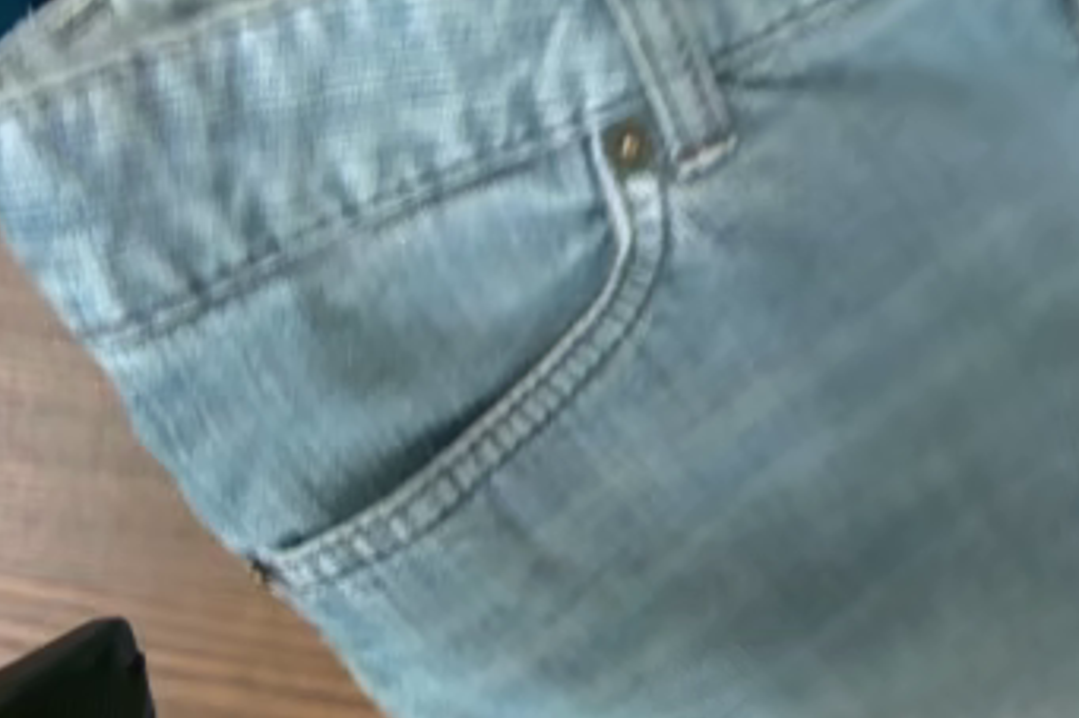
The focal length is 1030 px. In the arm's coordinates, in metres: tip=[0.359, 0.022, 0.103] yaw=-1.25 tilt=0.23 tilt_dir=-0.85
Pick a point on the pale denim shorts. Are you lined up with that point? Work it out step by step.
Pale denim shorts: at (830, 213)
Spot straight below the gripper: (527, 280)
Error right in the image ≈ 0.061 m
Error up in the image ≈ 0.009 m
Image right, in the arm's axes = (cos(yaw), sin(yaw)) = (cos(-1.25), sin(-1.25)) = (0.315, -0.949)
Image up, in the arm's axes = (-sin(yaw), cos(yaw)) = (0.949, 0.315)
Move = error right × image right + error up × image up = 0.061 × (0.315, -0.949) + 0.009 × (0.949, 0.315) = (0.028, -0.055) m
New position = tip + move = (0.359, 0.022) + (0.028, -0.055) = (0.387, -0.033) m
Length of the move = √(0.028² + (-0.055)²) = 0.062 m
Lined up (within 0.02 m)? 0.062 ≥ 0.02, so no
